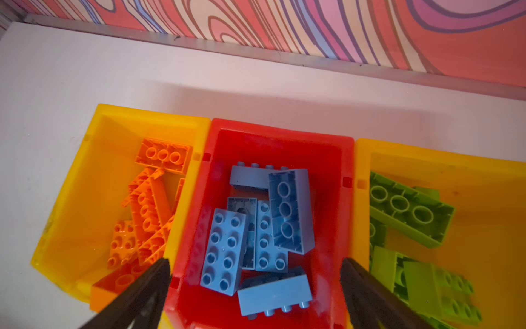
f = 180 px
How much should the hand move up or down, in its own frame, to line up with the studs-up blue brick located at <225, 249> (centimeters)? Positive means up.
-4.9
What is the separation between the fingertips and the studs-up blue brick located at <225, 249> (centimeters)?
7.7
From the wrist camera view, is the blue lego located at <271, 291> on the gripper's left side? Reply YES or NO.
NO
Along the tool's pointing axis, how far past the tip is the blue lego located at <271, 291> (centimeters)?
3.3
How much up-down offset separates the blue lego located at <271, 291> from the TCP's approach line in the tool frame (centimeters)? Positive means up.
-7.3
